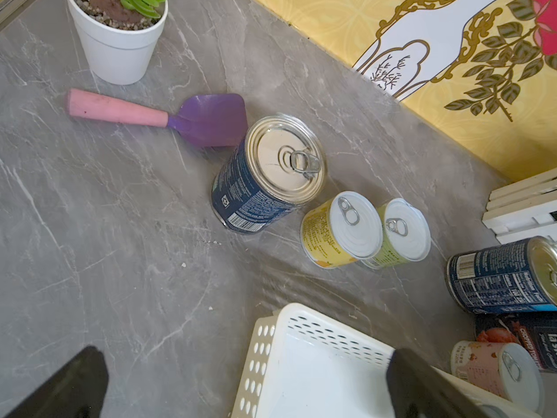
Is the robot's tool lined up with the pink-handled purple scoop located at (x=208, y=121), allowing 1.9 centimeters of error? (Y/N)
N

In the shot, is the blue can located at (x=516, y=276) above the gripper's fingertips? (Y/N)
Y

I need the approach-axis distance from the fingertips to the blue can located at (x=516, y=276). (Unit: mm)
227 millimeters

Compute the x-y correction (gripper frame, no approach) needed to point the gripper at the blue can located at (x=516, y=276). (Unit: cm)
right by 34.5 centimeters; down by 16.6 centimeters

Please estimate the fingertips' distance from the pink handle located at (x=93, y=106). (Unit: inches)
11.3 inches

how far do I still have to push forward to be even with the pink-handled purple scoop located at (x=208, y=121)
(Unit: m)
0.307 meters

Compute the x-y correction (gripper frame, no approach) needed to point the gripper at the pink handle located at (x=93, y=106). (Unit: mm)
left by 150 millimeters; up by 28 millimeters

